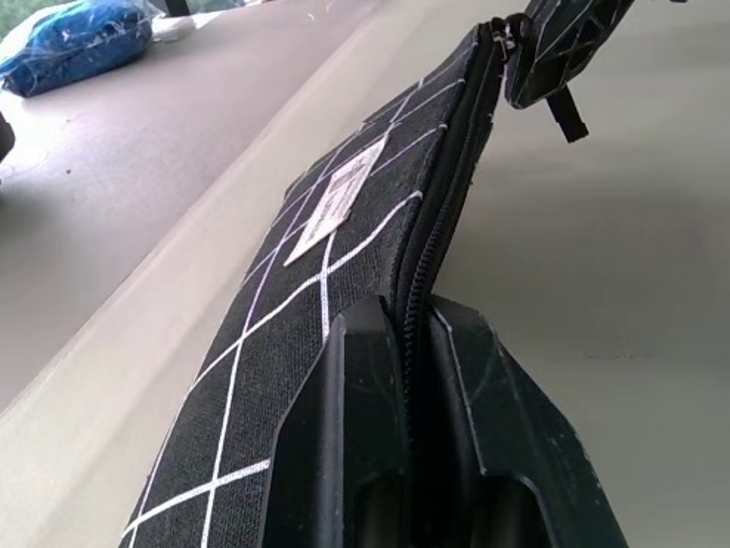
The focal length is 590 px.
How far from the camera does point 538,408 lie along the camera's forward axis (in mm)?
68

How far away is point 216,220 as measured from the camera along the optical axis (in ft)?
0.980

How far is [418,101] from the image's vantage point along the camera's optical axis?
0.611ft

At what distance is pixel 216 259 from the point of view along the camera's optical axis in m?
0.271

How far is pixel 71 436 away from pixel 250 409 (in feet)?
0.356

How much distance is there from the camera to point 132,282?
269mm

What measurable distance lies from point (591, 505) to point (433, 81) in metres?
0.155

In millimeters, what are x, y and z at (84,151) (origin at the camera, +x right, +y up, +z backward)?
(-203, 89, -423)

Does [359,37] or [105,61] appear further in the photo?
[105,61]

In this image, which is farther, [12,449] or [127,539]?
[12,449]

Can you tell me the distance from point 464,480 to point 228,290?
0.199m

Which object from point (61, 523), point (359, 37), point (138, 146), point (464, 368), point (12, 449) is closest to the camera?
point (464, 368)

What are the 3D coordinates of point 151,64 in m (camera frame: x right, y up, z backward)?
(-0.213, 0.209, -0.584)

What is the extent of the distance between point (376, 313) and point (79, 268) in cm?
25.2

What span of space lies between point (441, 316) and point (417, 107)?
0.375ft

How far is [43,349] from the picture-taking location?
24.1 cm

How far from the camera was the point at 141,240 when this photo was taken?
0.989ft

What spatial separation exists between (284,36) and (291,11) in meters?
0.097

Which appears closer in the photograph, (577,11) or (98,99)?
(577,11)

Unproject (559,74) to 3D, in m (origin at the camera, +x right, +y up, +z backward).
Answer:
(0.069, 0.071, -0.211)

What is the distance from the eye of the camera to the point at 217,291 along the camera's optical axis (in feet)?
0.820

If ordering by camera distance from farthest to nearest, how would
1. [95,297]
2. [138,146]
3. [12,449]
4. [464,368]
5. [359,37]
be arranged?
[359,37]
[138,146]
[95,297]
[12,449]
[464,368]

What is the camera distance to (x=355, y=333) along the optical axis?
7.8 cm
